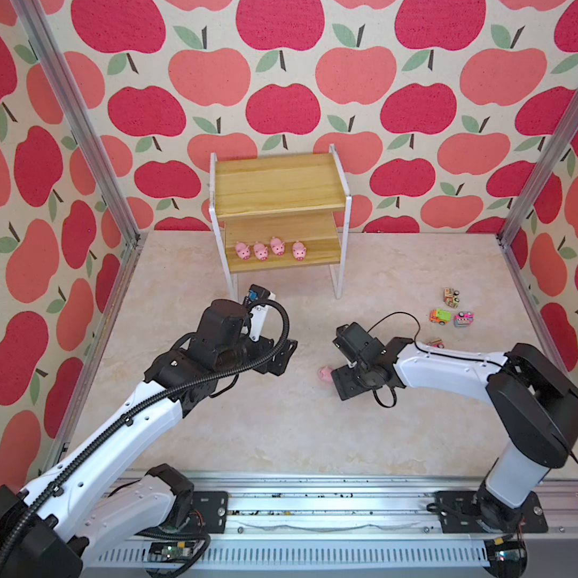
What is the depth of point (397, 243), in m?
1.22
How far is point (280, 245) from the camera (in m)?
0.96
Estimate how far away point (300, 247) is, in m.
0.95
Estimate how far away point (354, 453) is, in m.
0.83
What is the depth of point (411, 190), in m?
1.16
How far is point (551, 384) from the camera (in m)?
0.49
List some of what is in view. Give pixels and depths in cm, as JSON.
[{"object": "green orange toy truck", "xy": [440, 317], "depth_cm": 101.4}, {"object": "pink green toy car", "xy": [462, 320], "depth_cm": 100.8}, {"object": "two-tier wooden shelf", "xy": [286, 211], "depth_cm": 81.7}, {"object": "brown toy block car", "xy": [451, 297], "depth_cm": 105.6}]
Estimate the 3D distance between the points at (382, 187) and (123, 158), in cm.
72.9
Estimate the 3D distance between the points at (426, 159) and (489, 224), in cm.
34.1
